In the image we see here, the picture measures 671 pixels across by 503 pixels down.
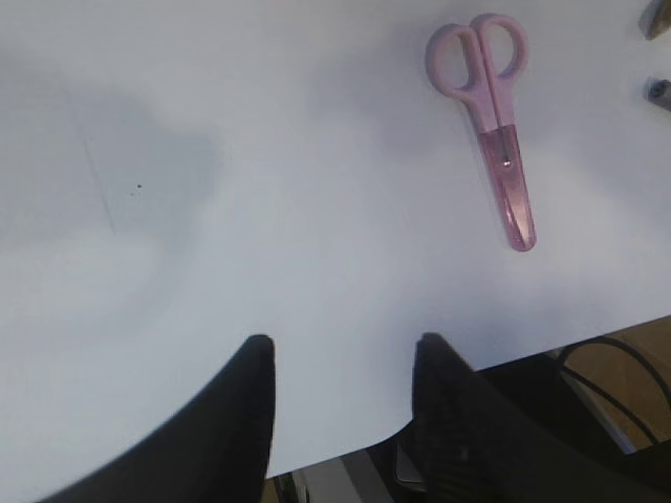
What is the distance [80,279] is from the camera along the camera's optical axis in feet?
0.780

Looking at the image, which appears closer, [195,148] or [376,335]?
[195,148]

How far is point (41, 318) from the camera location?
0.237 metres

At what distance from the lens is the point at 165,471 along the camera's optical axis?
0.222 feet

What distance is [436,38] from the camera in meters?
0.257

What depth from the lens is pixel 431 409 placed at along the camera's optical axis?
0.337 ft

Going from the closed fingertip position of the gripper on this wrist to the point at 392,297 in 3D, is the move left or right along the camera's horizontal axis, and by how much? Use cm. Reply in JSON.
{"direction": "right", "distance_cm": 2.8}

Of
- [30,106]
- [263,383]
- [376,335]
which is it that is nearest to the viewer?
[263,383]

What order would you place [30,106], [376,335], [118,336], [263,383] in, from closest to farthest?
[263,383] < [30,106] < [118,336] < [376,335]

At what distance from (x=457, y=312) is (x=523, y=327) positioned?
0.139 feet

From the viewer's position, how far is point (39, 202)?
0.752 ft

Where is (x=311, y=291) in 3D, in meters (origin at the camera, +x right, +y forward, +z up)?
(-0.012, 0.263, -0.029)

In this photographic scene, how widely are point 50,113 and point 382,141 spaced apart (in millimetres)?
151

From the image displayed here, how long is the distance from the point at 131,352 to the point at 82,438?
0.155 ft

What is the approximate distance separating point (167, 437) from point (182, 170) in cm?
18.0

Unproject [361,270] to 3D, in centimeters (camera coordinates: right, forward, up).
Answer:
(1.3, 26.8, -1.9)

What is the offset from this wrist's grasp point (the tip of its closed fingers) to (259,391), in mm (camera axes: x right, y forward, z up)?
(-17, -22, 2)

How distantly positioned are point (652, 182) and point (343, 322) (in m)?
0.196

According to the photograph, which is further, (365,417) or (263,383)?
(365,417)

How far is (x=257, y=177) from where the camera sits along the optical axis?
249mm

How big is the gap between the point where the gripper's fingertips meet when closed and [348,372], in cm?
16.0

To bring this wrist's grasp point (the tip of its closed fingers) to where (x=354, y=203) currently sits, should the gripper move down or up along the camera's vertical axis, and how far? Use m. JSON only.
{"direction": "up", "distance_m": 0.047}

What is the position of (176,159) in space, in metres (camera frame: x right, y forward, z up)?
(-0.074, 0.239, 0.035)

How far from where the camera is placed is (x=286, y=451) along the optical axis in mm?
273

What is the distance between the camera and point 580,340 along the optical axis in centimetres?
30.5

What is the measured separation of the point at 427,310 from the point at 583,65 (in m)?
0.156

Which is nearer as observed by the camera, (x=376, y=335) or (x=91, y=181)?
(x=91, y=181)
